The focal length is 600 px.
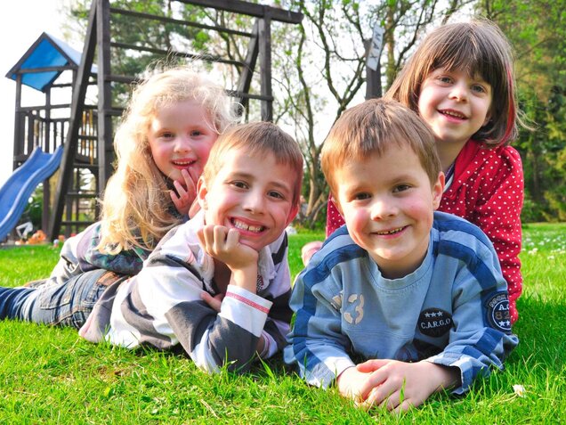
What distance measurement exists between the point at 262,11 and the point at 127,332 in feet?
19.5

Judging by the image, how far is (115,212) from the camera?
2.64 metres

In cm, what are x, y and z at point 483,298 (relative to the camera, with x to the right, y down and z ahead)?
(59, 25, 180)

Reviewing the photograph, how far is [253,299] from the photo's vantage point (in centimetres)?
191

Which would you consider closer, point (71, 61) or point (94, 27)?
point (94, 27)

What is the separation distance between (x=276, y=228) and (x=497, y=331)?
2.50 feet

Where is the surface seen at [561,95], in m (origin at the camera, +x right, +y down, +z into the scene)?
(9.48, -3.96, 20.72)

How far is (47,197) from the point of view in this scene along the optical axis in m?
13.2

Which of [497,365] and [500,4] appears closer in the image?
[497,365]

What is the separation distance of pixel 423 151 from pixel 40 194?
17098 mm

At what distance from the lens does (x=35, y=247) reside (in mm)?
8115

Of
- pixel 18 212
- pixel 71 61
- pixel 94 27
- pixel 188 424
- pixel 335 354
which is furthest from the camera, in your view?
pixel 71 61

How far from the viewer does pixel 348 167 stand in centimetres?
171

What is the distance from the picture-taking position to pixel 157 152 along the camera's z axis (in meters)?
2.70

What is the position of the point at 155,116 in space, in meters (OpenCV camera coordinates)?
(-0.58, -0.44, 2.70)

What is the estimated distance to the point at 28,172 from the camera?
37.2 feet

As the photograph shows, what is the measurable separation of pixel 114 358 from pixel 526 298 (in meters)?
1.99

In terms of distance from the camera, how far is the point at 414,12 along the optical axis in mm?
13657

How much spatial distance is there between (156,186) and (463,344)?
152 cm

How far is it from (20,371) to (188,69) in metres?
1.67

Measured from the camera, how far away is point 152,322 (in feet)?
6.95

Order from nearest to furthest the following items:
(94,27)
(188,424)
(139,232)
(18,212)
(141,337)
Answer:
(188,424) < (141,337) < (139,232) < (94,27) < (18,212)
